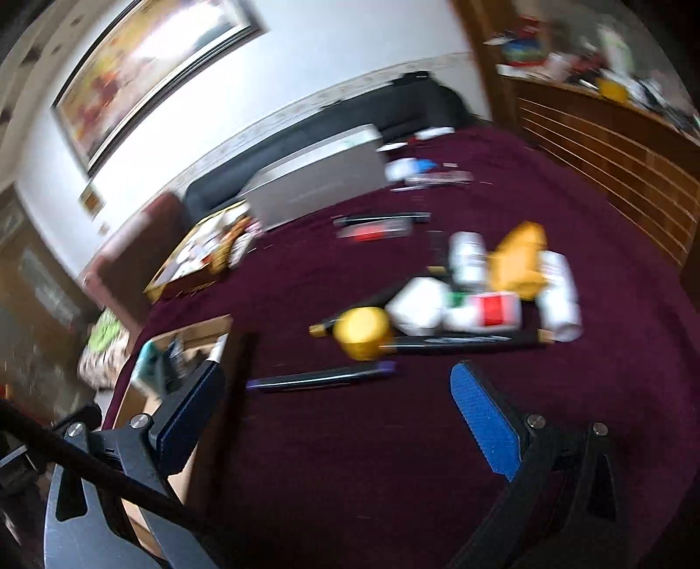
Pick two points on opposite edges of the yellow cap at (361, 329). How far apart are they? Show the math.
Physical size ≈ 4.8 cm
Opposite edges: (357, 307), (368, 360)
Size in pixels = sqrt((368 - 357)^2 + (360 - 307)^2) = 54 px
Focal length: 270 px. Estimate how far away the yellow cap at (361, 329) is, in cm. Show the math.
Distance from the camera = focal length * physical size / size in pixels = 270 * 4.8 / 54 = 24.0 cm
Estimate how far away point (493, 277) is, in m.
0.210
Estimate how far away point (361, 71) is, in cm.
119.6
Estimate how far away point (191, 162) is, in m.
1.522
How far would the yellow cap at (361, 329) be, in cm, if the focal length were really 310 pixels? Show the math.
Distance from the camera = focal length * physical size / size in pixels = 310 * 4.8 / 54 = 27.6 cm
